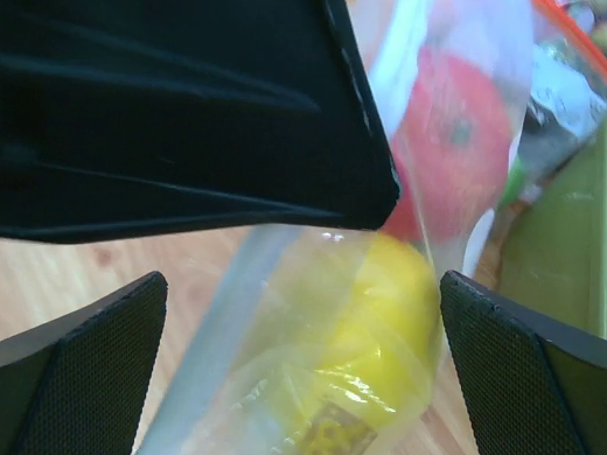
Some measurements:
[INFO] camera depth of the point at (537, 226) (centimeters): 30.9
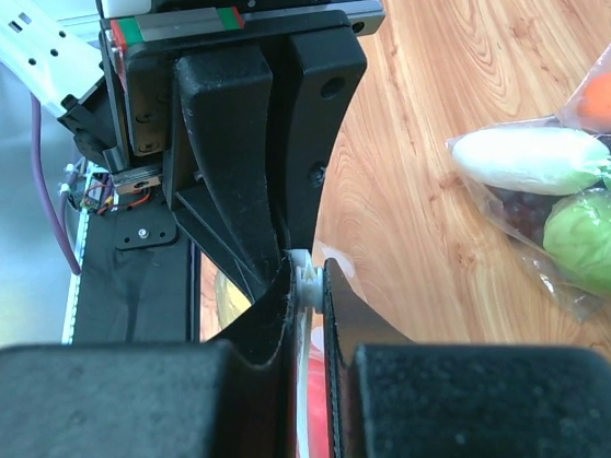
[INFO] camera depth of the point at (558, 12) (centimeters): 55.2
